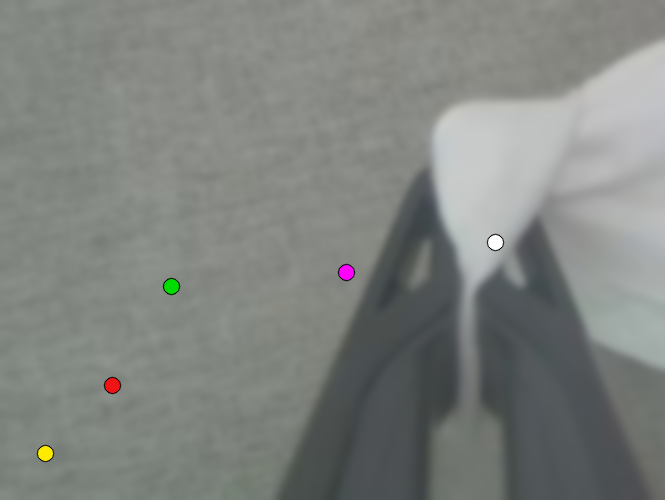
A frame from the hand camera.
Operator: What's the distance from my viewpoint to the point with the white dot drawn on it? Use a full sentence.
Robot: By my estimate, the point with the white dot drawn on it is 8.5 centimetres from the camera.
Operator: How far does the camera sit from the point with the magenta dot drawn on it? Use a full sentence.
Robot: In this image, the depth of the point with the magenta dot drawn on it is roughly 17.0 centimetres.
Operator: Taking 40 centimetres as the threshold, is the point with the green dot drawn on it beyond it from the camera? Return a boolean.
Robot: False
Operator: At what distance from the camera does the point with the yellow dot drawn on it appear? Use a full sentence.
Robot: The estimated depth of the point with the yellow dot drawn on it from the camera is 17.1 centimetres.
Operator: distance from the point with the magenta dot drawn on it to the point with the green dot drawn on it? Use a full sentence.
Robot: The straight-line distance between the point with the magenta dot drawn on it and the point with the green dot drawn on it is 3.6 centimetres.
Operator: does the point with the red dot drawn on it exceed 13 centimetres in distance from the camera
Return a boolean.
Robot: True
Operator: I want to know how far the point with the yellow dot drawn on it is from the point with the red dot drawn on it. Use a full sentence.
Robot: Between the point with the yellow dot drawn on it and the point with the red dot drawn on it, the distance is 1.7 centimetres.
